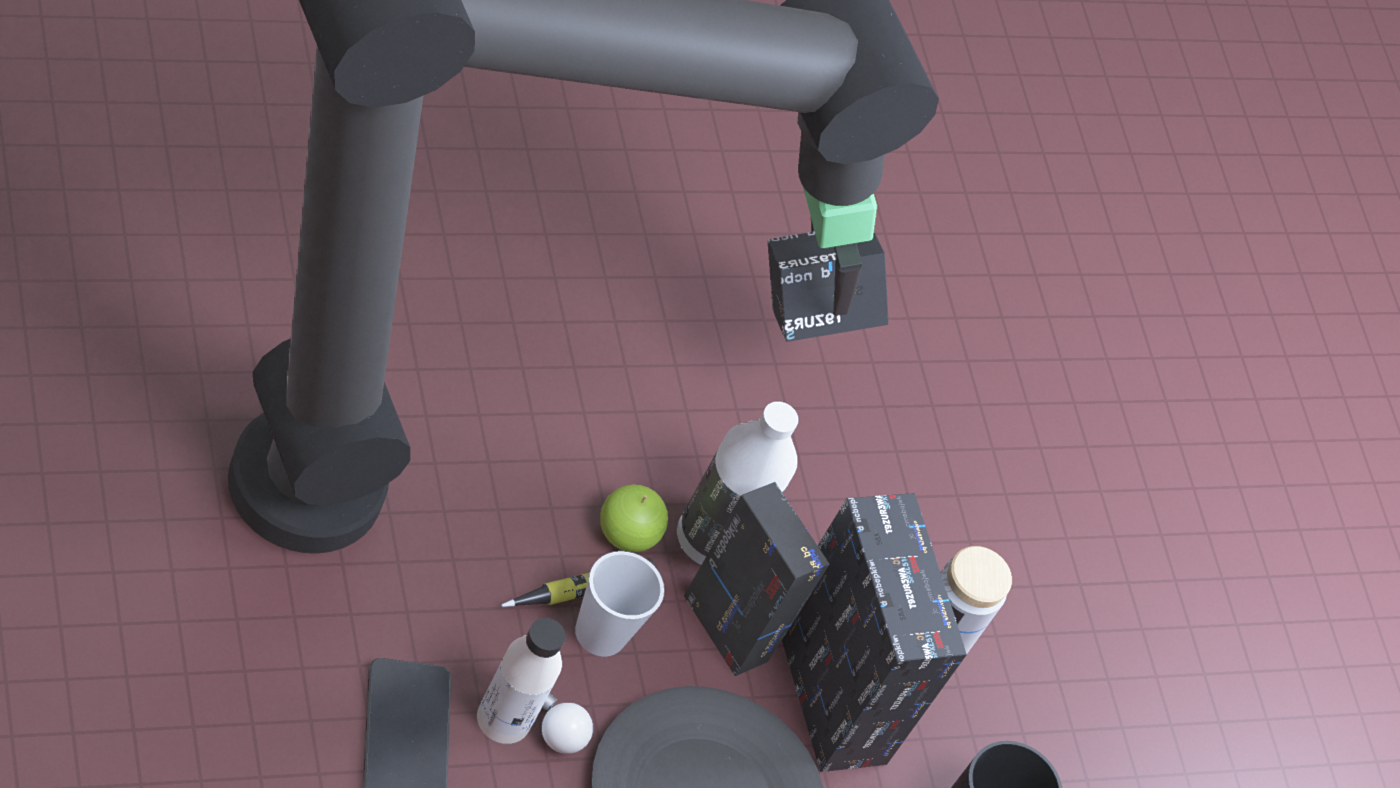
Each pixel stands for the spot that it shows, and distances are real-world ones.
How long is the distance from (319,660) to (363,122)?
0.609 meters

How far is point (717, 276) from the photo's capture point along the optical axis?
3.183 metres

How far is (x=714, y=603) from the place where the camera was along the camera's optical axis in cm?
293.5

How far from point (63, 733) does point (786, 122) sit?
3.259 ft

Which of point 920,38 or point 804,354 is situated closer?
point 804,354

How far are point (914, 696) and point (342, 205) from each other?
0.680 meters

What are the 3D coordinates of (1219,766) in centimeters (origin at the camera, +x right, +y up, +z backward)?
(46.8, -33.5, -304.2)

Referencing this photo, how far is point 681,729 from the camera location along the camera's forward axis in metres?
2.894

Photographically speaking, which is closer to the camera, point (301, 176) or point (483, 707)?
point (483, 707)

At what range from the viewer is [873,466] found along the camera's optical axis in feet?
10.218

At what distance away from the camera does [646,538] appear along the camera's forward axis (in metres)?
2.952

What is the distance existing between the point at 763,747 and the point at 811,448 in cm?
32.7

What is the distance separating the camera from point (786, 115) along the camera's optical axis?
130.60 inches

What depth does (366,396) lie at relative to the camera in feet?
9.014

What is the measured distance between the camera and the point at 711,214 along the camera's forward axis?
322.2cm

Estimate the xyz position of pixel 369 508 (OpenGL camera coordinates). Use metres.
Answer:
(-0.283, -0.098, -2.892)

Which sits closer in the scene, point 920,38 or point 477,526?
point 477,526
